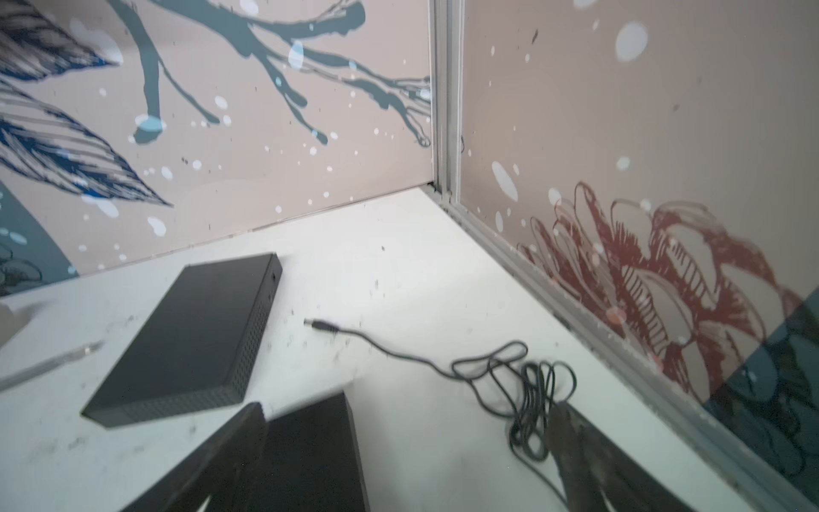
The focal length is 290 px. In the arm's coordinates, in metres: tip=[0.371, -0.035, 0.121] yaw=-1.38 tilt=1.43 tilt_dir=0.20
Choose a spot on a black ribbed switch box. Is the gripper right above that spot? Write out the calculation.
Black ribbed switch box: pixel (183, 368)
Where the gripper would land: below the image
Offset right in the image ≈ -0.179 m
Offset up in the image ≈ 0.089 m
Image right, in the arm's axes = (cos(yaw), sin(yaw)) = (cos(-1.38), sin(-1.38)) = (0.190, -0.982)
Image up, in the arm's axes = (-sin(yaw), cos(yaw)) = (0.982, 0.190)
Move = offset right × image right + offset up × image up = -0.179 × (0.190, -0.982) + 0.089 × (0.982, 0.190) = (0.053, 0.193) m
Target = tip + move = (0.371, -0.035) + (0.053, 0.193) = (0.424, 0.158) m
Length of the move = √(0.053² + 0.193²) = 0.200 m
Lined up (within 0.02 m)? 0.200 ≥ 0.02, so no
